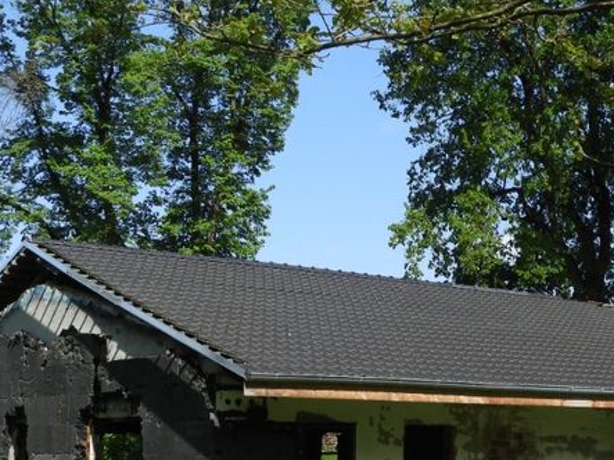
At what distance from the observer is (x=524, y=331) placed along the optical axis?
21.1 meters

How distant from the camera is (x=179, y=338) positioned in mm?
14899

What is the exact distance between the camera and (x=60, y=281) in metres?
18.1

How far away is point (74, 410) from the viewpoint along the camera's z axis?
17.2 m

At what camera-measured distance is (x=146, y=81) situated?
3258 cm

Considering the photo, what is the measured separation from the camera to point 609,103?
275 inches

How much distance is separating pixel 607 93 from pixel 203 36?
2.70 metres

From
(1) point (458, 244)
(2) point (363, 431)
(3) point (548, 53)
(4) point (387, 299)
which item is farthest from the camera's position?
(1) point (458, 244)

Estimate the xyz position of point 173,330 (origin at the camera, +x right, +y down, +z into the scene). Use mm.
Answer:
(-1716, 1313, 15038)

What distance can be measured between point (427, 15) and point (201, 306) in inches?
460

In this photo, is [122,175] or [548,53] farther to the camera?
[122,175]

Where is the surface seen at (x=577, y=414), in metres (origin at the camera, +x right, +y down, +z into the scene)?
(4.44, 3.05, 18.27)

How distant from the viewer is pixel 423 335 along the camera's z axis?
18.5 metres

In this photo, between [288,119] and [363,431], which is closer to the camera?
[363,431]

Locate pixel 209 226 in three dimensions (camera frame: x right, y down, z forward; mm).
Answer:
(-2778, -92, 33440)

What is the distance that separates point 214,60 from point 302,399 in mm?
18655

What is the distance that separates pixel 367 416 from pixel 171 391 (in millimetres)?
2739

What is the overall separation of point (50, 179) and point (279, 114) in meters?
7.01

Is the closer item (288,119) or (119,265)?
(119,265)

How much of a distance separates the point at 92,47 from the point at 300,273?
584 inches

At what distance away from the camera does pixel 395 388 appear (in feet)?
50.0

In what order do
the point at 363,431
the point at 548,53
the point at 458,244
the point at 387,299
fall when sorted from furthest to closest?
the point at 458,244, the point at 387,299, the point at 363,431, the point at 548,53

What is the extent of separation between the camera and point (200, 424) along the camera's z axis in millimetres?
14815
